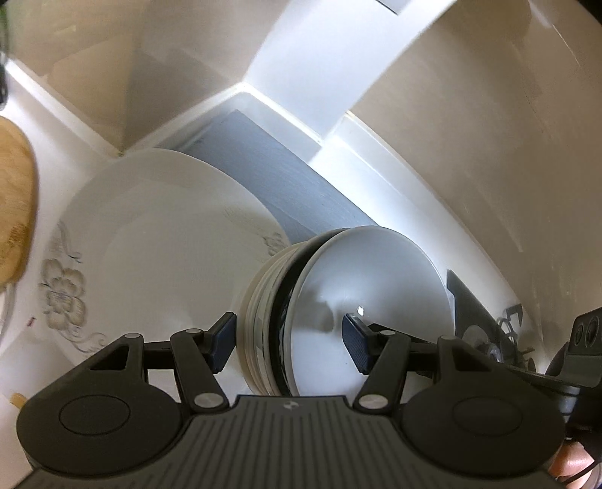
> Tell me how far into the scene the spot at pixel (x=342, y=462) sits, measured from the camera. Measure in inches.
1.7
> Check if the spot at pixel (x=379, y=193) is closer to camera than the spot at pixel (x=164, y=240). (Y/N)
N
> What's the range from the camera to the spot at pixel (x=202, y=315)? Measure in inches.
9.1
